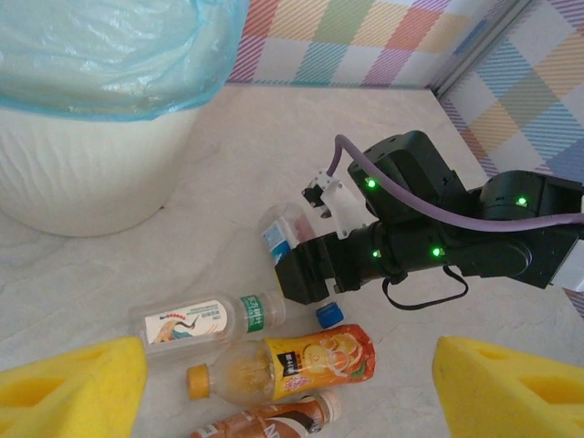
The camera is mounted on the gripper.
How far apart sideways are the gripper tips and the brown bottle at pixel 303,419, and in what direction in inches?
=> The side-to-side move that centers the gripper on the brown bottle at pixel 303,419 is 0.6 inches right.
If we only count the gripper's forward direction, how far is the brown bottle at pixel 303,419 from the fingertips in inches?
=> The remaining forward travel before the fingers are even with the brown bottle at pixel 303,419 is 6.5 inches.
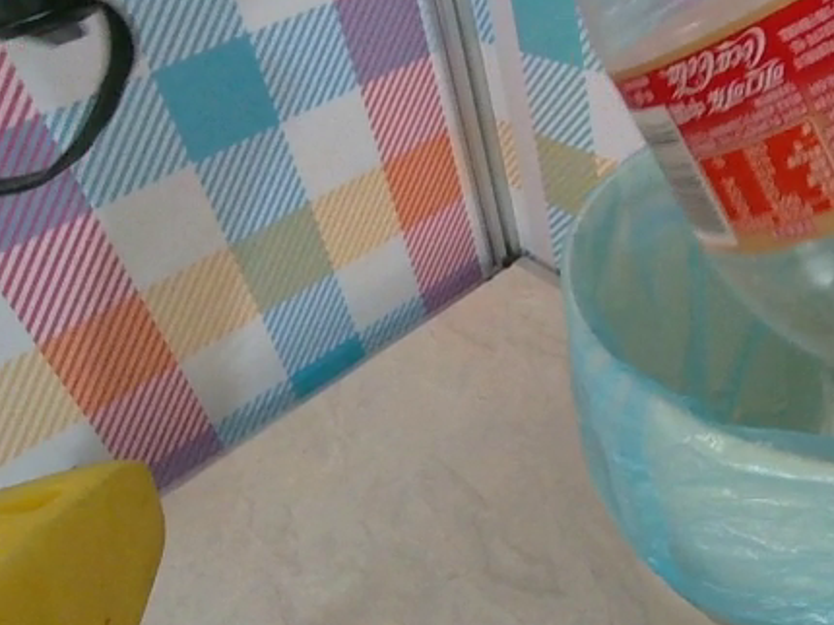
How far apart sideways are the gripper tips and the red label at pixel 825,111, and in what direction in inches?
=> The side-to-side move that centers the gripper on the red label at pixel 825,111 is 2.3 inches right.
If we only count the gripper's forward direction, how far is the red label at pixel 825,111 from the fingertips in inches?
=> The remaining forward travel before the fingers are even with the red label at pixel 825,111 is 2.7 inches.
